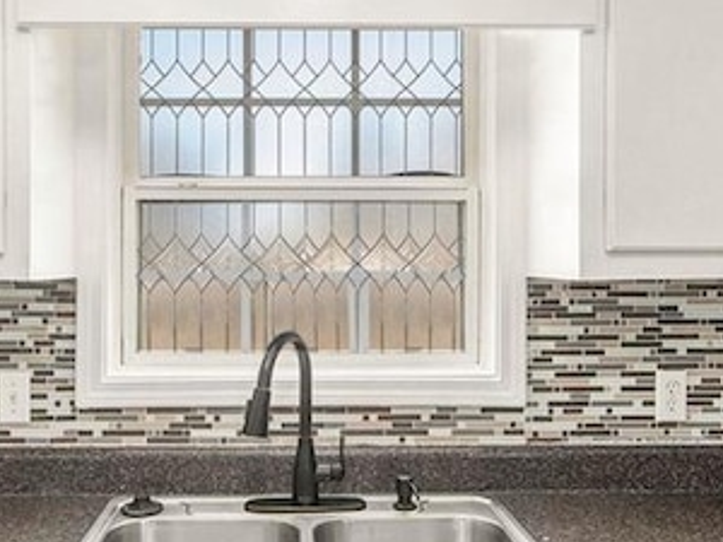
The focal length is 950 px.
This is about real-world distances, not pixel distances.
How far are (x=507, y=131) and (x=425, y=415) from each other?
0.62 metres

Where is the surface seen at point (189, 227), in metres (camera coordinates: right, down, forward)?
(-0.38, -0.09, 2.06)

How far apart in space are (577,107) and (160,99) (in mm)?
886

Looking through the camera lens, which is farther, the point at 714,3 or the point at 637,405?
the point at 637,405

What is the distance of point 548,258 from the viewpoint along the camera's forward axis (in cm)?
187

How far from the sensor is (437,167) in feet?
6.90

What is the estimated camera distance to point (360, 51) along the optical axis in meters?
2.08

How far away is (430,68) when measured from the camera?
209 centimetres

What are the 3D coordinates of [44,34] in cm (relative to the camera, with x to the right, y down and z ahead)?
(-60, -45, 175)

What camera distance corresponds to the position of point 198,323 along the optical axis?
2.06 m

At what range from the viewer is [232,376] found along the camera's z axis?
6.50ft

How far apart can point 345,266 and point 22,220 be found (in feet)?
2.39

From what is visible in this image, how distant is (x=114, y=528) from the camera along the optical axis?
172 cm

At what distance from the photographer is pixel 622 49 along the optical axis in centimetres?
169

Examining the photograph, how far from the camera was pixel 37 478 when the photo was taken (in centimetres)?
191

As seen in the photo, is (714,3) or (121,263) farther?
(121,263)

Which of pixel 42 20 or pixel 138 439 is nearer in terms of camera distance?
pixel 42 20

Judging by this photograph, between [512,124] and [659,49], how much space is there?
0.38 metres

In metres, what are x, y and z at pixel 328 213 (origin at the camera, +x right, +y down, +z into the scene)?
(-0.07, -0.13, 2.09)

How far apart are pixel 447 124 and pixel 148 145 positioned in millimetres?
656

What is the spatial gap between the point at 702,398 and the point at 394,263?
71 cm
